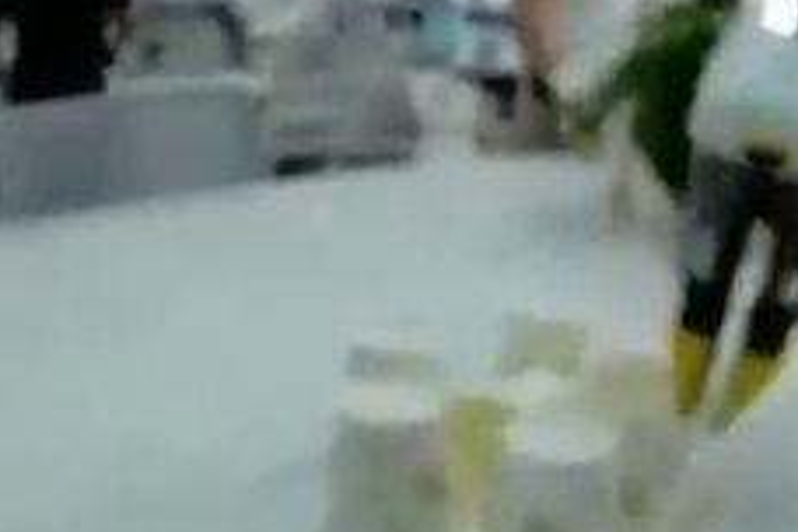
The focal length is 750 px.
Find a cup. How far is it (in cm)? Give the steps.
Location: (383, 470)
Opposite edges: (330, 477), (446, 477)
Apparent span = 446 - 330 = 116 px
True span ≈ 5.5 cm
Depth = focal length · true span / apparent span = 750 · 5.5 / 116 = 35.6 cm
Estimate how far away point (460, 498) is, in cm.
37.3
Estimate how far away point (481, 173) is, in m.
1.296
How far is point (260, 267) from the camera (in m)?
0.776
